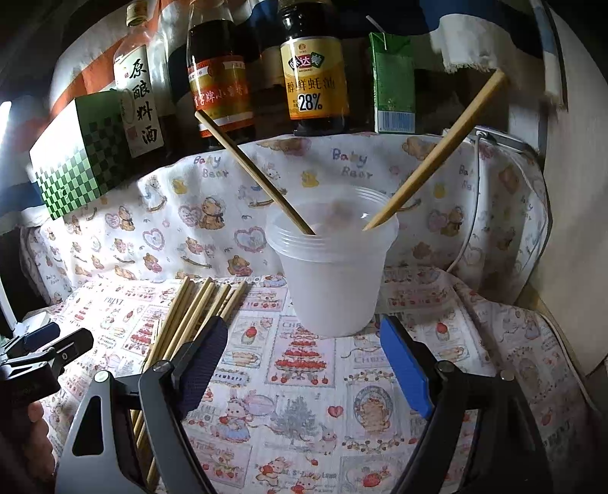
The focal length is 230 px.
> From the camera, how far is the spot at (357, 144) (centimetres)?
18.7 cm
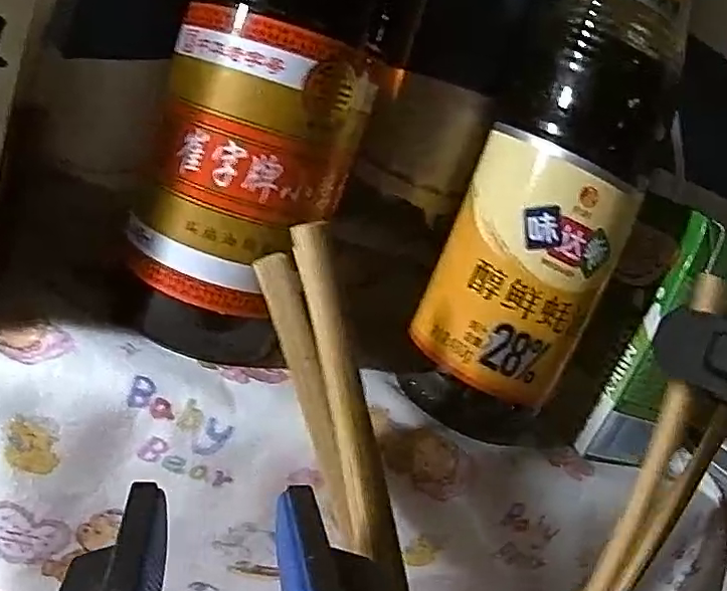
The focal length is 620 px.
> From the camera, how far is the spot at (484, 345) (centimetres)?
20.5 cm
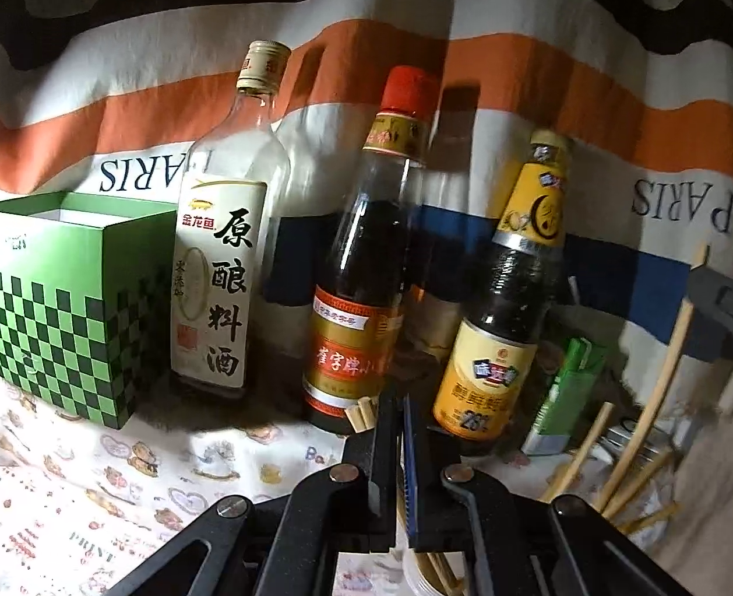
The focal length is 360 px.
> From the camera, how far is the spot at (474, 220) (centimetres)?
23.9 cm
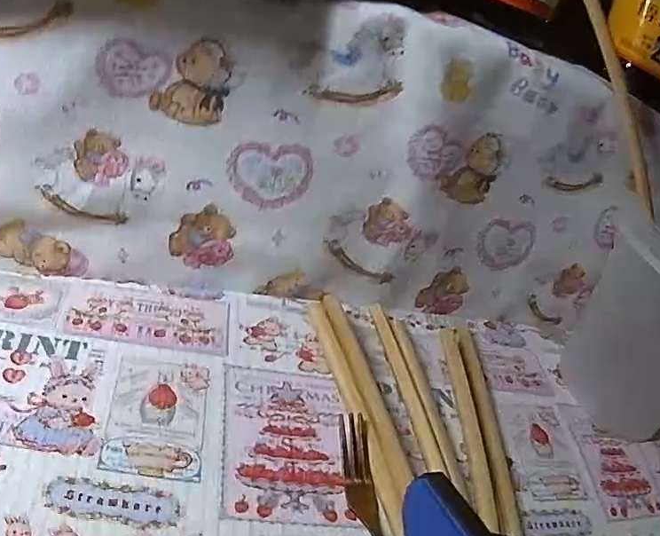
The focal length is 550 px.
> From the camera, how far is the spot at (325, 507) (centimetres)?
18.0 cm
